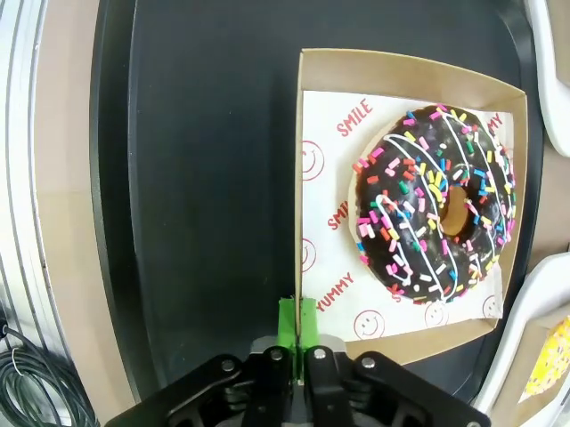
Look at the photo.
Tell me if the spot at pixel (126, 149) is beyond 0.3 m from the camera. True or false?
False.
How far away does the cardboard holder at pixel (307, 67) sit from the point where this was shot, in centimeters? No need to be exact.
About 11 cm.
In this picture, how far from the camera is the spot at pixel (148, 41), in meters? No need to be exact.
About 0.12 m.
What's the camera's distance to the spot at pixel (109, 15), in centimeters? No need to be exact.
About 11 cm.
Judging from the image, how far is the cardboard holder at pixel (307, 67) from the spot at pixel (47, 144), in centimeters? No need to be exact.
About 12 cm.
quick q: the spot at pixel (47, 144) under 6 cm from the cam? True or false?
False.
